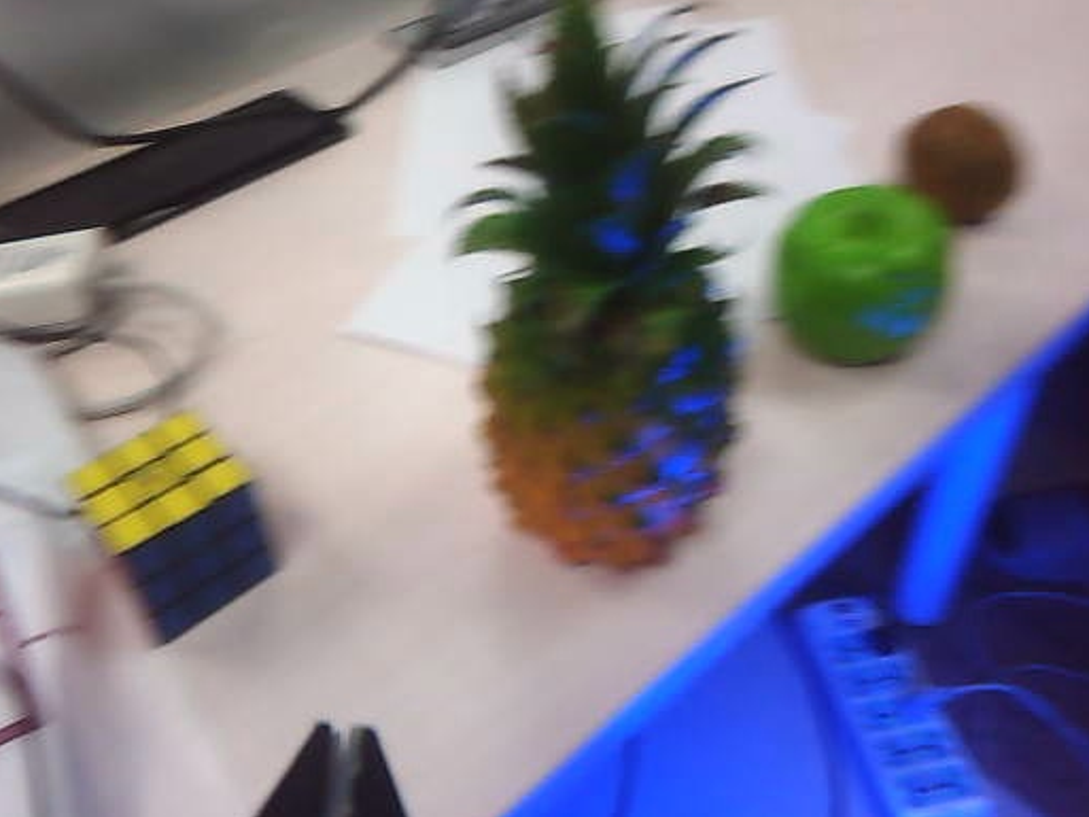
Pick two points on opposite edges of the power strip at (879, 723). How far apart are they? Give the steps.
True size ≈ 8.9 cm
Endpoints: (851, 737), (924, 701)
Size in pixels = √((924 - 851)² + (737 - 701)²) = 81 px
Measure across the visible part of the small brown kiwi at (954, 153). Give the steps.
True size ≈ 6.5 cm
Endpoints: (915, 121), (1008, 199)
Size in pixels = √((1008 - 915)² + (199 - 121)²) = 121 px
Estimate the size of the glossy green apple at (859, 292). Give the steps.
True size ≈ 8.5 cm
Endpoints: (852, 364), (871, 185)
Size in pixels = √((871 - 852)² + (364 - 185)²) = 180 px
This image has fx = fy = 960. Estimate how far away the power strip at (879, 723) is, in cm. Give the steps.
Depth = focal length × true size / size in pixels = 960 × 8.9 / 81 = 105.5 cm
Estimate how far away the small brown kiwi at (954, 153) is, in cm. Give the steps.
Depth = focal length × true size / size in pixels = 960 × 6.5 / 121 = 51.6 cm
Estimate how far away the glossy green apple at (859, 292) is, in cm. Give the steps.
Depth = focal length × true size / size in pixels = 960 × 8.5 / 180 = 45.3 cm
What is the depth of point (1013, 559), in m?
1.128
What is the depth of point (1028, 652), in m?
1.051
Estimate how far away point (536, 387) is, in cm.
33.9
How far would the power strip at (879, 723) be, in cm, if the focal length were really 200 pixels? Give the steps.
Depth = focal length × true size / size in pixels = 200 × 8.9 / 81 = 22.0 cm
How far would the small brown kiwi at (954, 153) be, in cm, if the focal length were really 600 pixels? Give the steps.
Depth = focal length × true size / size in pixels = 600 × 6.5 / 121 = 32.2 cm
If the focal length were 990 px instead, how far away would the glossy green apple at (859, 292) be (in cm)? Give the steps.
Depth = focal length × true size / size in pixels = 990 × 8.5 / 180 = 46.8 cm
